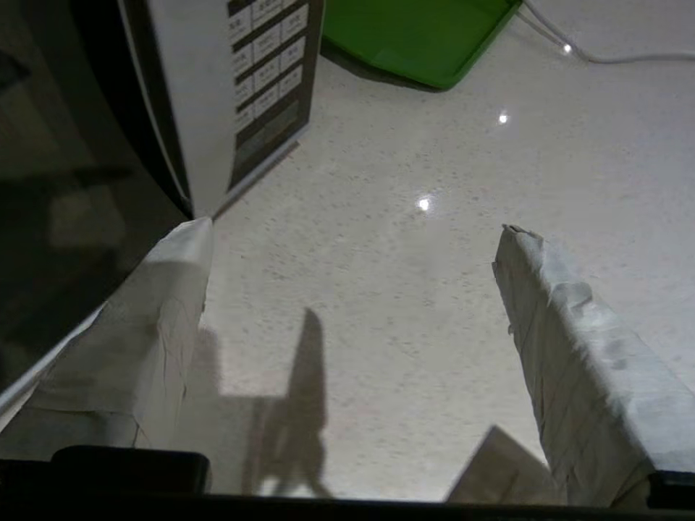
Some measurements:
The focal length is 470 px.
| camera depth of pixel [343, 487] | 26.2 cm. |
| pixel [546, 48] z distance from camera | 47.3 cm. |
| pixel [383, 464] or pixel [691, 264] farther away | Pixel [691, 264]. |
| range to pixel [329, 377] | 28.9 cm. |
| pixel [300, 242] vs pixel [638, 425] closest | Pixel [638, 425]. |
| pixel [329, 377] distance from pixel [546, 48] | 39.4 cm. |
